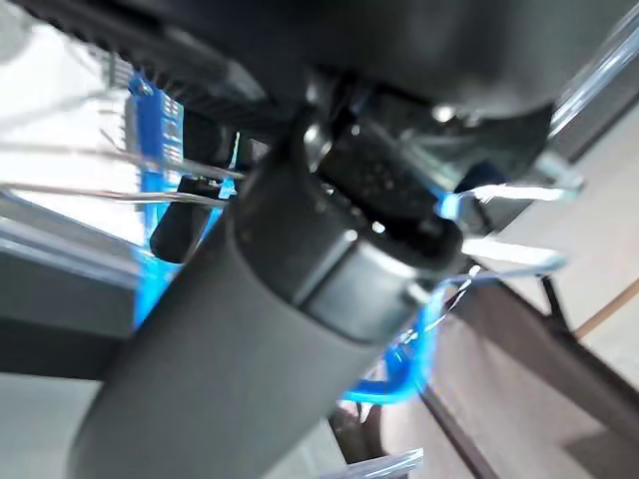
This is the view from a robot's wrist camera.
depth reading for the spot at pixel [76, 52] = 0.446 metres.
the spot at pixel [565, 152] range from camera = 0.928 metres.
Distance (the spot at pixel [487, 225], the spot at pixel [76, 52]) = 1.119 metres.
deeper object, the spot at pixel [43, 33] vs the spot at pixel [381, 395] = The spot at pixel [43, 33].
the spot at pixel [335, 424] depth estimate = 1.330 metres.
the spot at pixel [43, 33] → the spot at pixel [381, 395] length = 0.652 metres.
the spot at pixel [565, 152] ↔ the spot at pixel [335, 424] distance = 1.346 metres.
